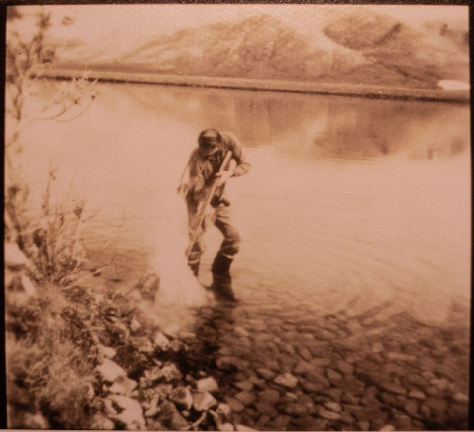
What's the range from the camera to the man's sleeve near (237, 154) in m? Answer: I'd estimate 4.35 meters.
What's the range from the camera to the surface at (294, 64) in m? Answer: I'd estimate 4.39 meters.
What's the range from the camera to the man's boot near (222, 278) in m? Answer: I'd estimate 4.31 meters.
